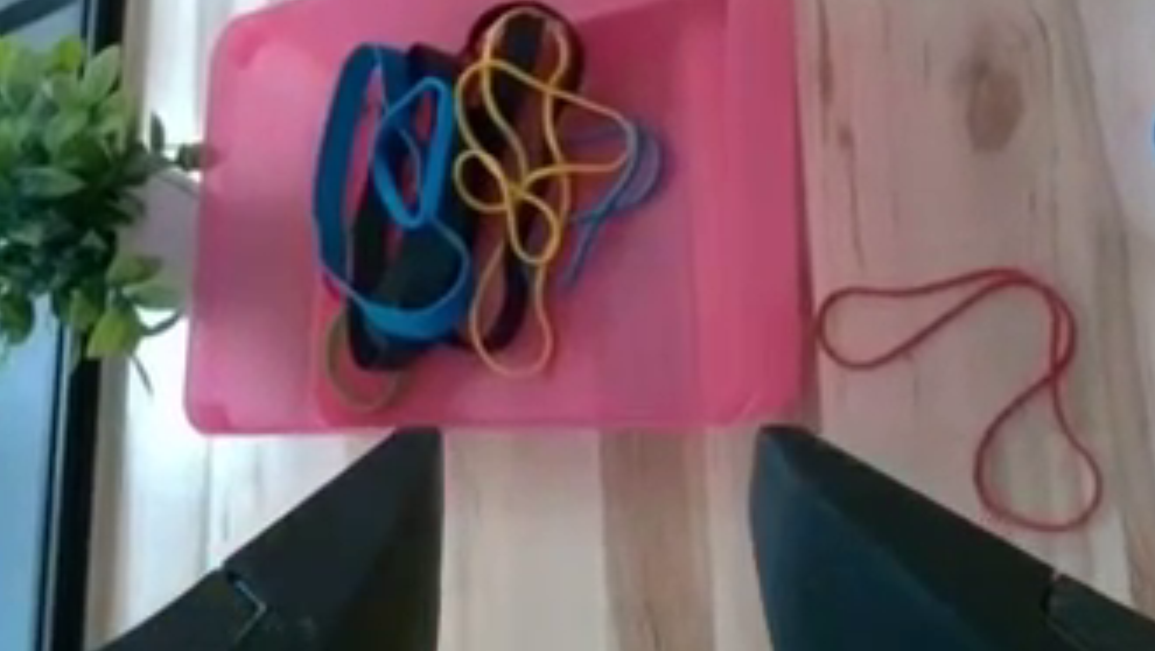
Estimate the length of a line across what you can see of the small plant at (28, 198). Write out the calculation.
Actual size ≈ 12.2 cm
Edges: (5, 41), (46, 311)
Size in pixels = √((46 - 5)² + (311 - 41)²) = 273 px
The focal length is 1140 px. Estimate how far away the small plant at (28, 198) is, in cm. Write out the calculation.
Depth = focal length · actual size / size in pixels = 1140 · 12.2 / 273 = 50.9 cm
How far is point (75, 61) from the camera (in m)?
0.513
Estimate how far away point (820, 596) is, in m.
0.087
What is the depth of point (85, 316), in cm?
49.6
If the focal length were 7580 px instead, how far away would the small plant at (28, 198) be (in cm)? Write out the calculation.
Depth = focal length · actual size / size in pixels = 7580 · 12.2 / 273 = 338.7 cm
